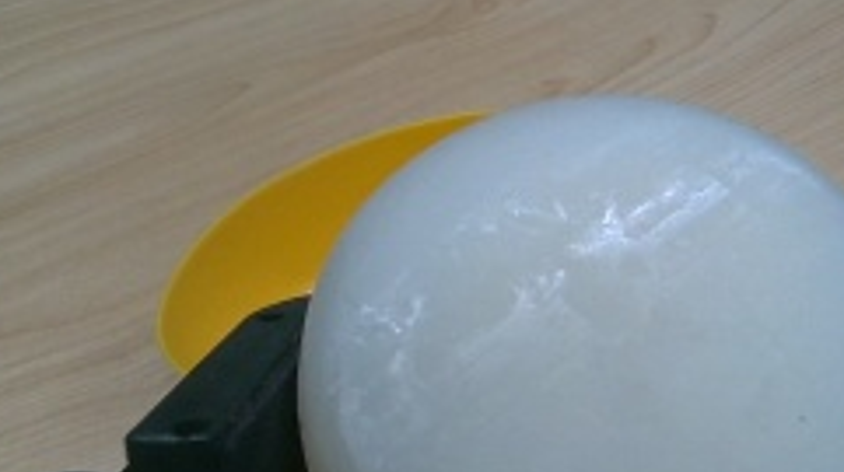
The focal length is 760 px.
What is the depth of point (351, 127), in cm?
28.1
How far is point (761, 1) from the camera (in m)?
0.33
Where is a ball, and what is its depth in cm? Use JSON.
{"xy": [618, 396], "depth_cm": 6.8}
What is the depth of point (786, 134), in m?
0.29
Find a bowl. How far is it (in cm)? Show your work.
Location: (278, 239)
Edges: (159, 323), (474, 113)
Span in the image = sqrt((474 - 159)**2 + (323 - 113)**2) = 379 px
True span ~ 9.7 cm
Distance = focal length * true span / span in the image = 760 * 9.7 / 379 = 19.5 cm
